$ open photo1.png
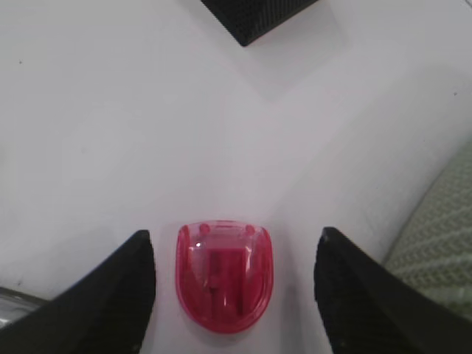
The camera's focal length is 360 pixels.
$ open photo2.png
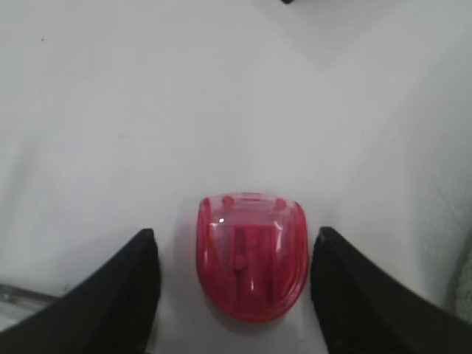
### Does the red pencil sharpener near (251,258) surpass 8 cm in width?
No.

